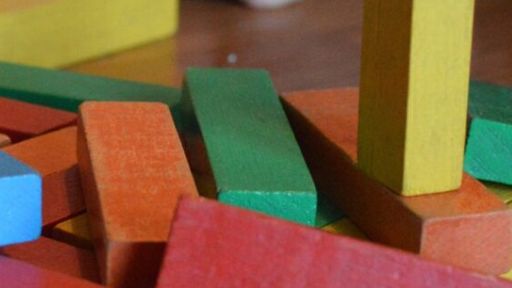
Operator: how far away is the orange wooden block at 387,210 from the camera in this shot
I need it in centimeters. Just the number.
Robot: 43.2
